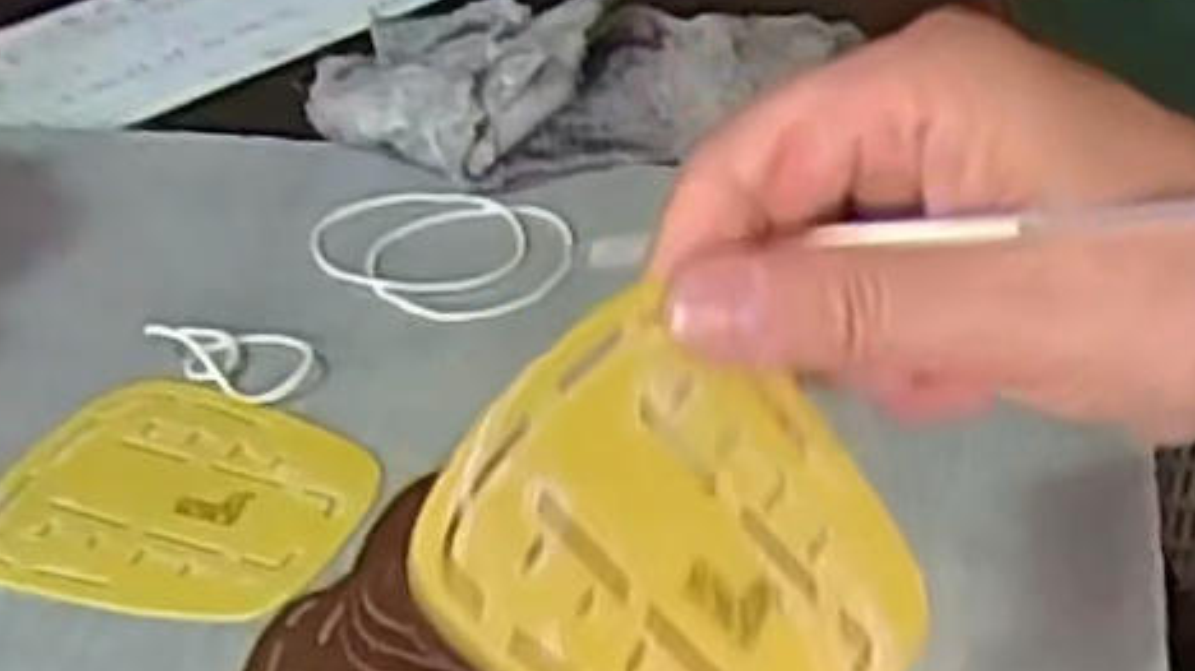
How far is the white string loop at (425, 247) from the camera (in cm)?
45.7
